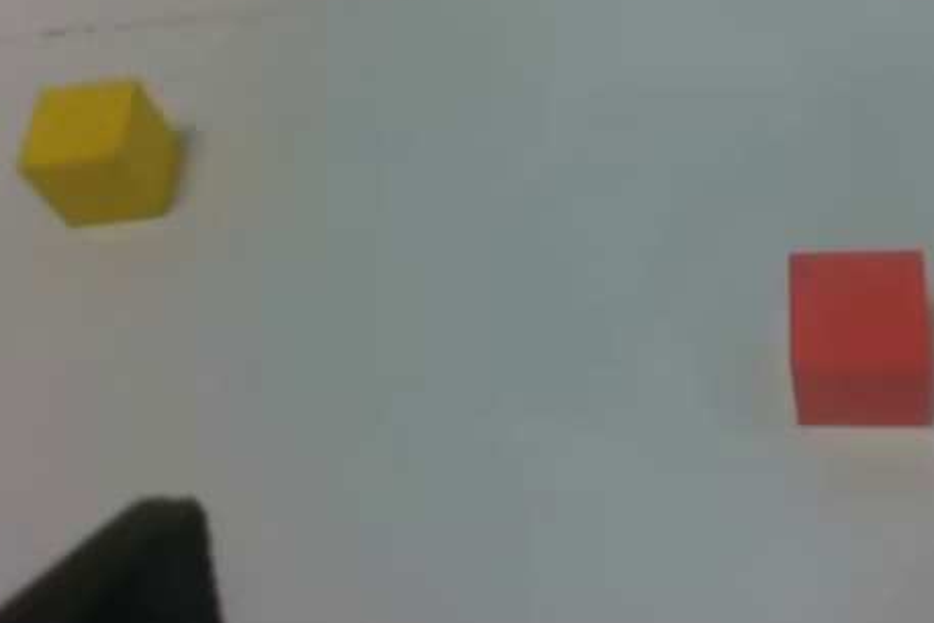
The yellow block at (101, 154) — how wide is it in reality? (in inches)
About 2.4 in.
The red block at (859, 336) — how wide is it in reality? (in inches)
About 1.6 in.
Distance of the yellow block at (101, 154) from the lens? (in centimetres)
About 45.9 cm.
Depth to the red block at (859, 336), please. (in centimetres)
About 36.3 cm.
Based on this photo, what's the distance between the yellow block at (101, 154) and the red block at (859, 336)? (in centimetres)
About 28.1 cm.
